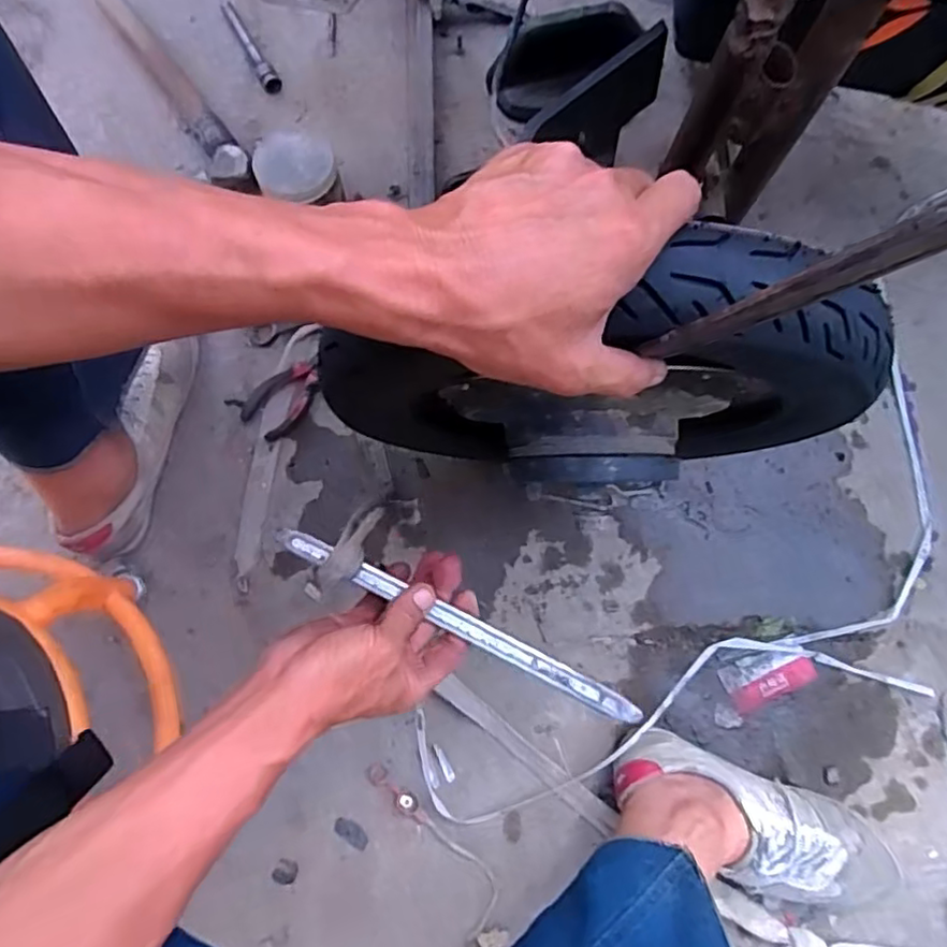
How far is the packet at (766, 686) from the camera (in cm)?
71.5
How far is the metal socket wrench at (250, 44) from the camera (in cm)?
82.0
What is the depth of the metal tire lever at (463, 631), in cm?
49.3
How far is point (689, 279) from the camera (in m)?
0.406
